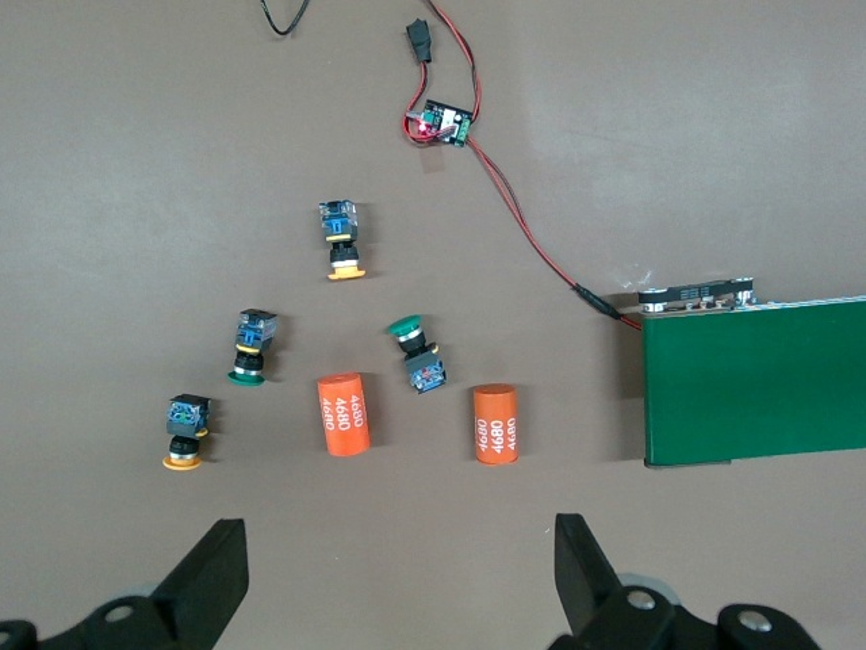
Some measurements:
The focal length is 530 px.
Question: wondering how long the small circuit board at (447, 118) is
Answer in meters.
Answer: My estimate is 0.050 m.

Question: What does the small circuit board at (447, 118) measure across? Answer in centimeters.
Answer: About 3.4 cm, judging by the image.

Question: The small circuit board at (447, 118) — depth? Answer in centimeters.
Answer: Looks like 52.7 cm.

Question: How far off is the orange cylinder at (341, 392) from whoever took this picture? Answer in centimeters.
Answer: The depth is 54.5 cm.

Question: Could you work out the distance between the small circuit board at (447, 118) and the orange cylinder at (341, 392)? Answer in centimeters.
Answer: That's roughly 29.9 cm.

